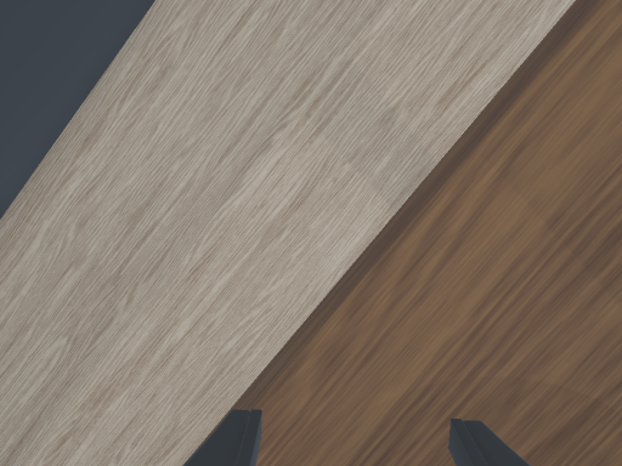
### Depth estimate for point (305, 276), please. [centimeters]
80.1 centimeters

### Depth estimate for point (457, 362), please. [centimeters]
16.9 centimeters

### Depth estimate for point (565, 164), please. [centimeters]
15.8 centimeters

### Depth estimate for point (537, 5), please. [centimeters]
73.0 centimeters

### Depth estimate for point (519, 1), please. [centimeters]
72.9 centimeters

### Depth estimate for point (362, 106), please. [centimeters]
75.4 centimeters

